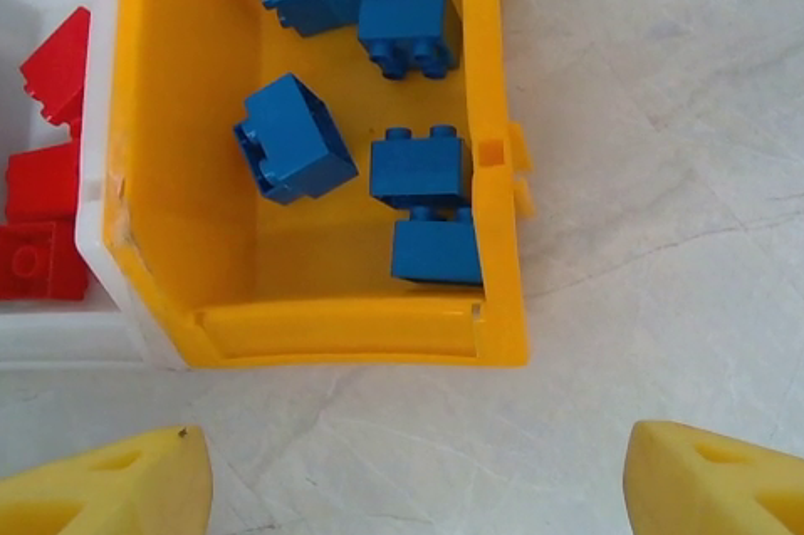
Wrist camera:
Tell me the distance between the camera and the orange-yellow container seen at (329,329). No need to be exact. 0.21 m
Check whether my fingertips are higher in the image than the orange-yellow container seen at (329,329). no
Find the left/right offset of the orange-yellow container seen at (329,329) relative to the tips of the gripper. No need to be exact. left: 0.03 m
